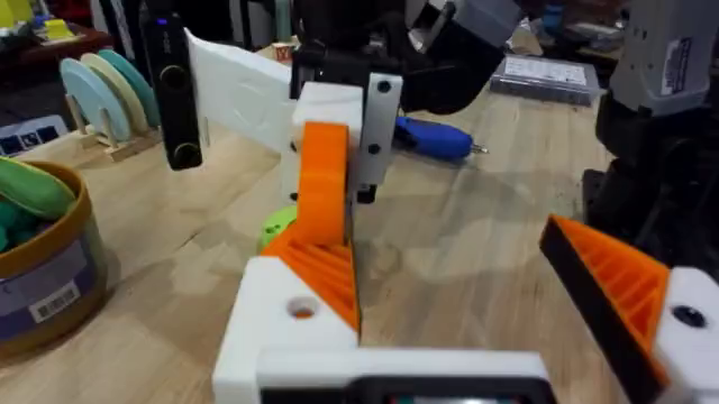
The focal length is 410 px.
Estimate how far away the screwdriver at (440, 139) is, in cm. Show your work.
Physical span: about 4.7 cm
Opposite edges: (437, 158), (444, 124)
Apparent span = sqrt((444 - 437)^2 + (158 - 124)^2) = 35 px
Distance = focal length * physical span / apparent span = 410 * 4.7 / 35 = 55.1 cm
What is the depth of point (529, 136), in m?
0.65
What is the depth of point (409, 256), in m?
0.41
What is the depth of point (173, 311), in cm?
34.6
